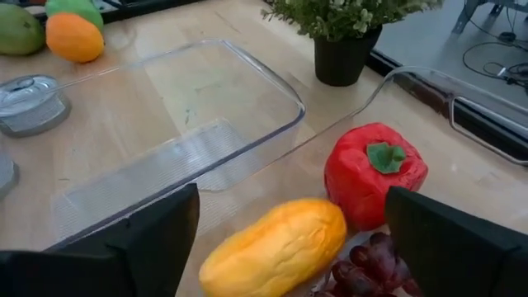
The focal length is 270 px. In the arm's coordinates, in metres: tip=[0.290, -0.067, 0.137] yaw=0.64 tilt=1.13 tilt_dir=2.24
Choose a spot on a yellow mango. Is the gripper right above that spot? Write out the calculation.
Yellow mango: pixel (276, 246)
Spot straight below the gripper: (289, 272)
Gap right in the image ≈ -0.007 m
Gap up in the image ≈ 0.015 m
Image right, in the arm's axes = (cos(yaw), sin(yaw)) = (cos(0.64), sin(0.64)) = (0.802, 0.597)
Image up, in the arm's axes = (-sin(yaw), cos(yaw)) = (-0.597, 0.802)
Move = gap right × image right + gap up × image up = -0.007 × (0.802, 0.597) + 0.015 × (-0.597, 0.802) = (-0.015, 0.008) m
Goal = tip + move = (0.290, -0.067) + (-0.015, 0.008) = (0.275, -0.059) m
Distance to move = √((-0.015)² + 0.008²) = 0.017 m
Lined up (within 0.02 m)? 0.017 < 0.02, so yes
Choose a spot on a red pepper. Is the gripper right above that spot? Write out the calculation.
Red pepper: pixel (375, 172)
Spot straight below the gripper: (289, 272)
Gap right in the image ≈ 0.065 m
Gap up in the image ≈ 0.059 m
Image right, in the arm's axes = (cos(yaw), sin(yaw)) = (cos(0.64), sin(0.64)) = (0.802, 0.597)
Image up, in the arm's axes = (-sin(yaw), cos(yaw)) = (-0.597, 0.802)
Move = gap right × image right + gap up × image up = 0.065 × (0.802, 0.597) + 0.059 × (-0.597, 0.802) = (0.017, 0.086) m
Goal = tip + move = (0.290, -0.067) + (0.017, 0.086) = (0.307, 0.019) m
Distance to move = √(0.017² + 0.086²) = 0.088 m
Lined up (within 0.02 m)? 0.088 ≥ 0.02, so no
